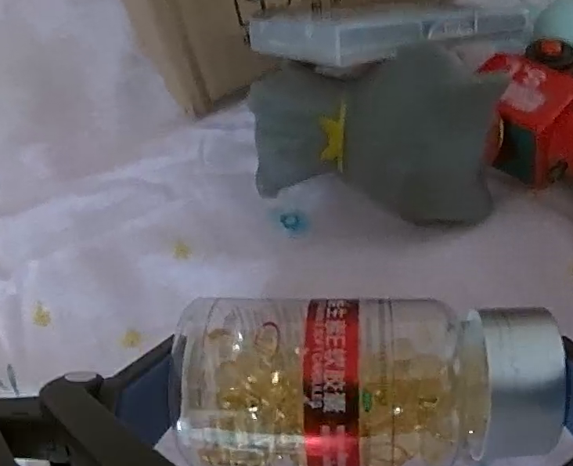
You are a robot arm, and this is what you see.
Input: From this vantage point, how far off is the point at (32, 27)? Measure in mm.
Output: 261mm.
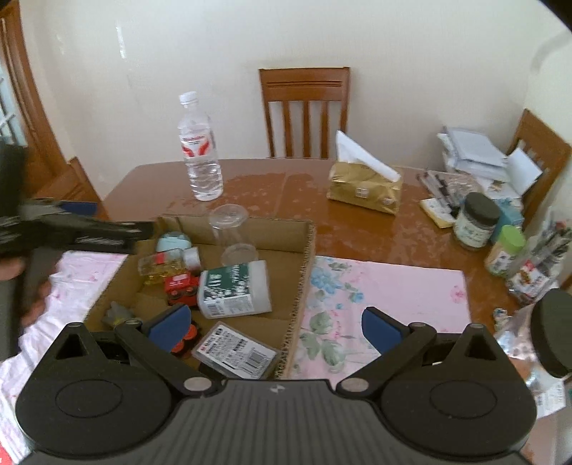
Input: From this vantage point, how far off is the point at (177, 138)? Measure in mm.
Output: 1355mm.
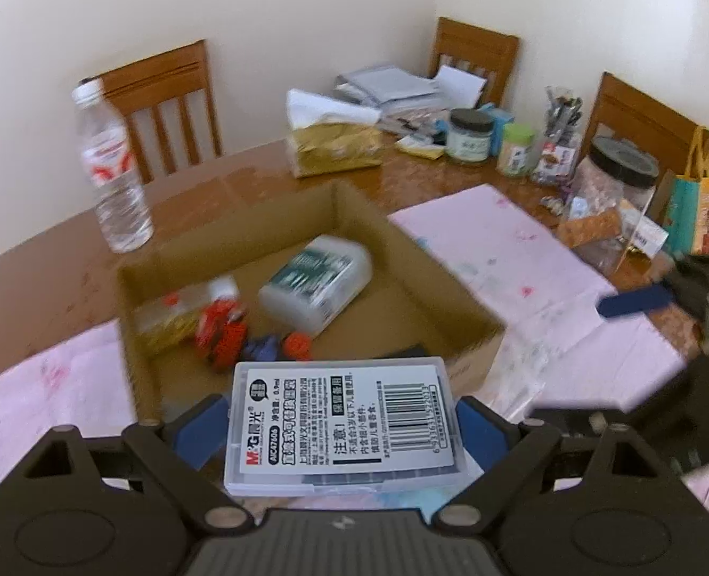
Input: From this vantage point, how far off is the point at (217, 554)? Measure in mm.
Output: 47mm.
